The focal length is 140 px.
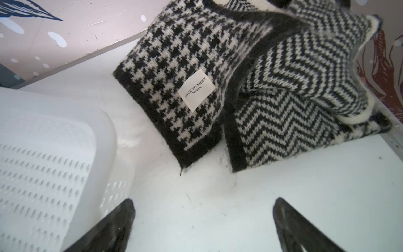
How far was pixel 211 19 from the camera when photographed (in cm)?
17.9

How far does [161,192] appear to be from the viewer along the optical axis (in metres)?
0.18

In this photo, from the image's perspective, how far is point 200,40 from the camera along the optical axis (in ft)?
0.60

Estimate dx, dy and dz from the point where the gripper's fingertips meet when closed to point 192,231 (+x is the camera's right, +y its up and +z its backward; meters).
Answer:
(-0.010, -0.064, -0.068)

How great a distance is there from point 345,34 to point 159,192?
0.24 m

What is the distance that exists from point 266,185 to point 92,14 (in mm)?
378

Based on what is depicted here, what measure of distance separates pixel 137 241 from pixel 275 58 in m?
0.23

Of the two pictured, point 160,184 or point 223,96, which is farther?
point 160,184

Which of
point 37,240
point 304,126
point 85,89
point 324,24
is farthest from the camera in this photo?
point 85,89

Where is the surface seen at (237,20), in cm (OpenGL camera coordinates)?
(4.2, 10.9, -15.7)

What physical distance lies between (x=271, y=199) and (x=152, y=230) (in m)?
0.15

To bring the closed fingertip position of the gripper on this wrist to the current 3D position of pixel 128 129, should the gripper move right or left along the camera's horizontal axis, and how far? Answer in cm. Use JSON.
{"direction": "left", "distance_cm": 10.4}

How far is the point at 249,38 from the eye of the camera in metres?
0.13

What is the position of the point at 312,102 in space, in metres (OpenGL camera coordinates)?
(0.113, 0.021, -0.142)

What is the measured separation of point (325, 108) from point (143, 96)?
22.1 cm

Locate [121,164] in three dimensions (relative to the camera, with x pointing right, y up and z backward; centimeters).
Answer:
(-10.8, -5.0, -19.4)

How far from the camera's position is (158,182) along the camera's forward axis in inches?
7.21

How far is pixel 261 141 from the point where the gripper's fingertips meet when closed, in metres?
0.08

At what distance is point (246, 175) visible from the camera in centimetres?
17.8

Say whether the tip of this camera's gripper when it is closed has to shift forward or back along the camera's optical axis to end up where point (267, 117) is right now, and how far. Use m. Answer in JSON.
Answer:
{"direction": "forward", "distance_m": 0.035}

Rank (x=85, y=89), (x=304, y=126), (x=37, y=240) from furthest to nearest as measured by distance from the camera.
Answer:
(x=85, y=89), (x=37, y=240), (x=304, y=126)

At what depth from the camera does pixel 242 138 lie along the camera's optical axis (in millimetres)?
133

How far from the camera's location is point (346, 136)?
156 mm

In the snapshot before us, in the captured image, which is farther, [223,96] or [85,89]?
[85,89]

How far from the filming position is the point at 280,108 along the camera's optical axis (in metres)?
0.13

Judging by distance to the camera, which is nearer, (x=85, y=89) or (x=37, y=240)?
(x=37, y=240)

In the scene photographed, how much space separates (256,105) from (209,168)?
9.6cm
